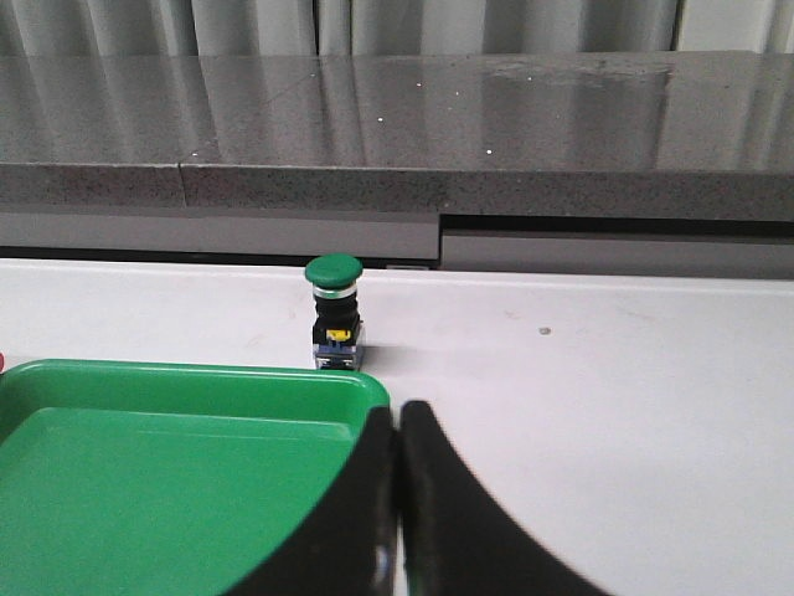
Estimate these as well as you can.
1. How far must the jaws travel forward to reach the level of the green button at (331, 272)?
27 cm
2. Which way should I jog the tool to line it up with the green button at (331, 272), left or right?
left
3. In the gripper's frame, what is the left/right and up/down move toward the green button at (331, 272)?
4 cm left, then 6 cm down
